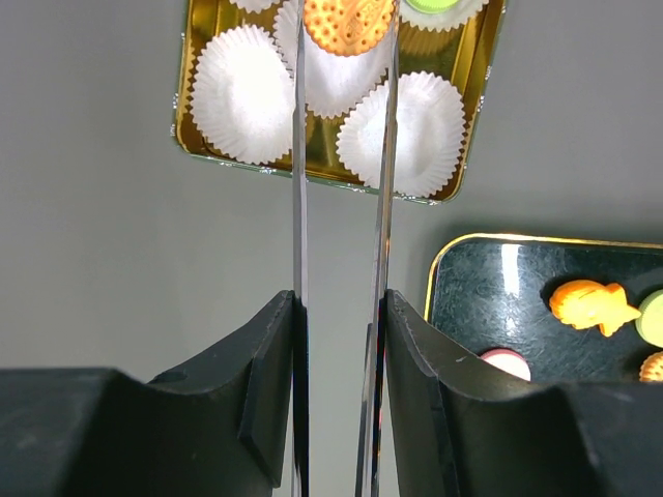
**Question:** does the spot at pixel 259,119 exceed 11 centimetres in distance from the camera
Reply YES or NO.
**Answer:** YES

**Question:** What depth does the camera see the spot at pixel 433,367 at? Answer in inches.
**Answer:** 3.2 inches

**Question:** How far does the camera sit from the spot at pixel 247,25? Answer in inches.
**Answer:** 9.3 inches

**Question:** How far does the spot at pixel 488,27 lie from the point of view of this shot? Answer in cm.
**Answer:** 22.4 centimetres

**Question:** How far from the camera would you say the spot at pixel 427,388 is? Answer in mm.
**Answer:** 74 millimetres

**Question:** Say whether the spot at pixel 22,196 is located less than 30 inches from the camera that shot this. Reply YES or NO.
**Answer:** YES

